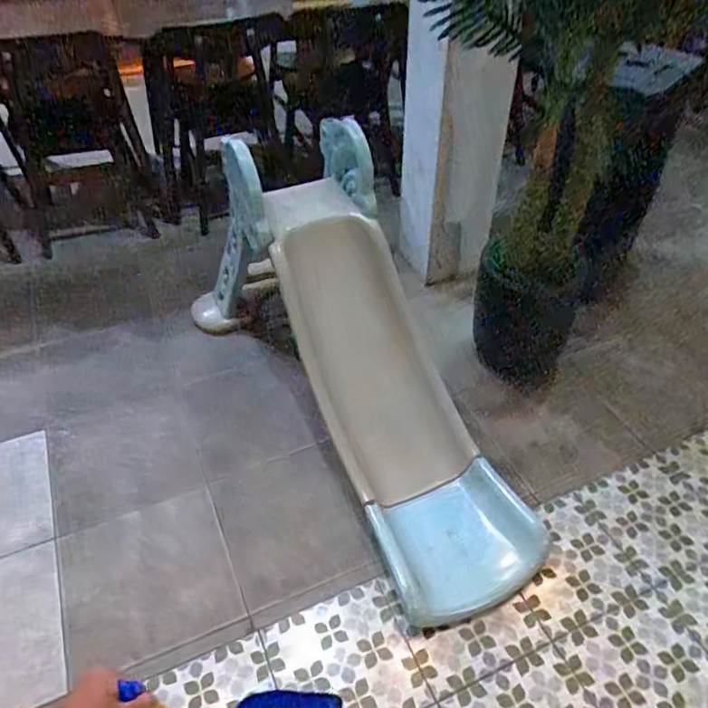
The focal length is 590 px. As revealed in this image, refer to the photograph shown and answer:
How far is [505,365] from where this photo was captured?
1895 mm

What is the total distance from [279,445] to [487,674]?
0.879 m

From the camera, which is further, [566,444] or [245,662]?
[566,444]

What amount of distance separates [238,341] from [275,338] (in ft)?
0.424

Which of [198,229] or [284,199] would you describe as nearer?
[284,199]

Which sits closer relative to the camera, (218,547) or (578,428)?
(218,547)

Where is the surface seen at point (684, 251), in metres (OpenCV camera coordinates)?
(1.360, -0.424, 2.417)

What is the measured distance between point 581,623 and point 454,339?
0.899 metres

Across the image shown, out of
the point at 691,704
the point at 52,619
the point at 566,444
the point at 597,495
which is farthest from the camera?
the point at 566,444

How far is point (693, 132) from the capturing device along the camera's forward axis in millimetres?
2163

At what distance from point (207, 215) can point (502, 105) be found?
3.447 feet

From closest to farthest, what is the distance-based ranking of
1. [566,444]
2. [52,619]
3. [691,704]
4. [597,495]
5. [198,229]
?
[691,704]
[52,619]
[597,495]
[566,444]
[198,229]

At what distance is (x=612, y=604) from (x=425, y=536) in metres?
0.459

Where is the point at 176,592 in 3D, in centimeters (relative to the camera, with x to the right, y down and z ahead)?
(-43.5, 58.4, 143.4)

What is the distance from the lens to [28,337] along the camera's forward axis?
2288 millimetres

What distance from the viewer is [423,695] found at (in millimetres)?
1237

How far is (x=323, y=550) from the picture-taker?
1525 mm

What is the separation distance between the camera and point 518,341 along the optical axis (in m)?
1.911

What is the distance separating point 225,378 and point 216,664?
3.064ft

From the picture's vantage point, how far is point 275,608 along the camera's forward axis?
1.389 meters

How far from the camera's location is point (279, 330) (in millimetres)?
2067

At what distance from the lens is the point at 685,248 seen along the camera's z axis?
2409 millimetres

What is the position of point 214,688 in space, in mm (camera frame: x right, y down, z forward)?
(-300, 717, 1257)
